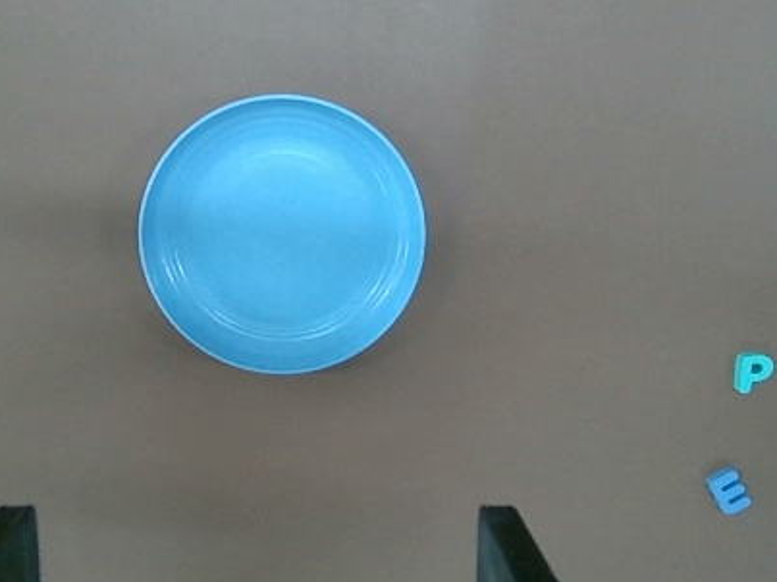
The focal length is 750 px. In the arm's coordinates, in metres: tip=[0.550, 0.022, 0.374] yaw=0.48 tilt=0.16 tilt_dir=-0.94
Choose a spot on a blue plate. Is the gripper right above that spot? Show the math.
Blue plate: pixel (282, 222)
Where the gripper would land: (278, 197)
Error right in the image ~ 0.003 m
Error up in the image ~ -0.018 m
Image right, in the arm's axes = (cos(yaw), sin(yaw)) = (cos(0.48), sin(0.48)) = (0.887, 0.462)
Image up, in the arm's axes = (-sin(yaw), cos(yaw)) = (-0.462, 0.887)
Move = error right * image right + error up * image up = 0.003 * (0.887, 0.462) + (-0.018) * (-0.462, 0.887) = (0.011, -0.015) m
Target = tip + move = (0.550, 0.022) + (0.011, -0.015) = (0.561, 0.007) m
Length of the move = sqrt(0.011**2 + (-0.015)**2) = 0.019 m
Lined up (within 0.02 m)? 0.019 < 0.02, so yes
